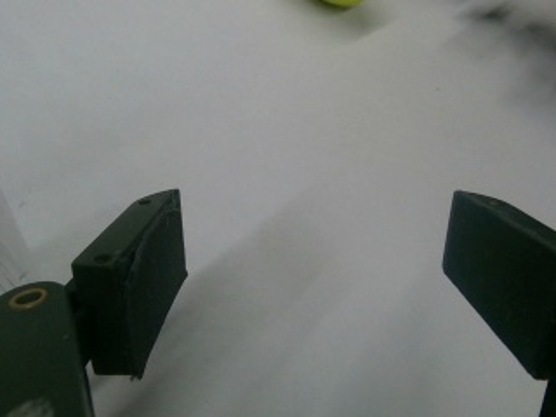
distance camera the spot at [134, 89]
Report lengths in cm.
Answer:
Estimated at 16.7 centimetres.
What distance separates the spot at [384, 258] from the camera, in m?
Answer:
0.159 metres from the camera.
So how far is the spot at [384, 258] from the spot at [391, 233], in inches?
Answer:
Roughly 0.5 inches in a straight line.
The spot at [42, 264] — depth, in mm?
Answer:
Estimated at 119 millimetres.
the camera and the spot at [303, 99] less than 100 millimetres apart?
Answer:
No
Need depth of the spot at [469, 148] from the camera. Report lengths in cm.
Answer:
About 21.7 centimetres.
